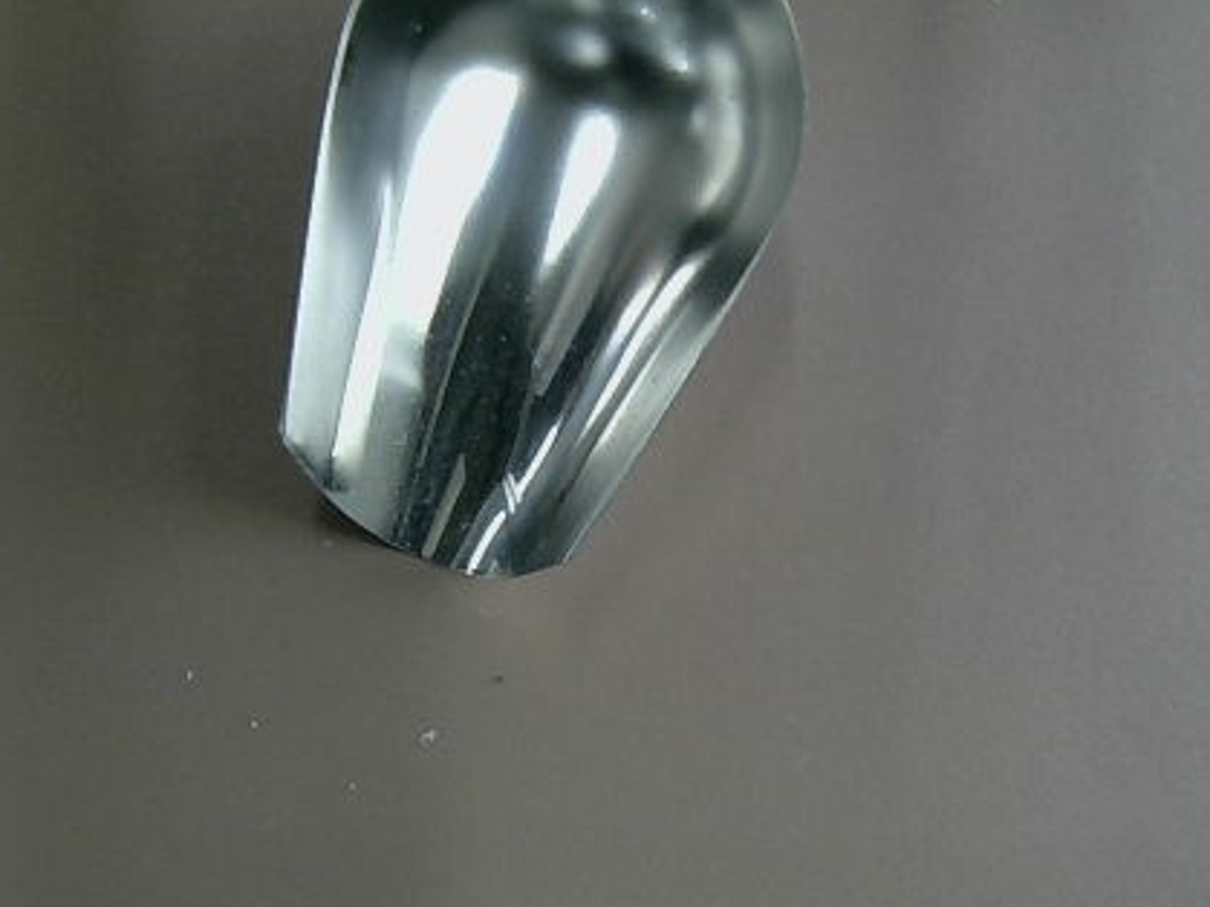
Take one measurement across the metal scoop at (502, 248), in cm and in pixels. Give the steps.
Physical size ≈ 9.2 cm
Edges: (308, 223), (746, 280)
Apparent size = √((746 − 308)² + (280 − 223)²) = 442 px
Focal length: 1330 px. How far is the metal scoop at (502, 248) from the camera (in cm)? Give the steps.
Depth = focal length × physical size ÷ apparent size = 1330 × 9.2 ÷ 442 = 27.7 cm
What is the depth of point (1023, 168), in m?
0.317
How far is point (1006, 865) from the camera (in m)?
0.314
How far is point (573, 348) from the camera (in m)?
0.286
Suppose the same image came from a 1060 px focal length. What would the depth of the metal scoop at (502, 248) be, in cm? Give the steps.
Depth = focal length × physical size ÷ apparent size = 1060 × 9.2 ÷ 442 = 22.1 cm
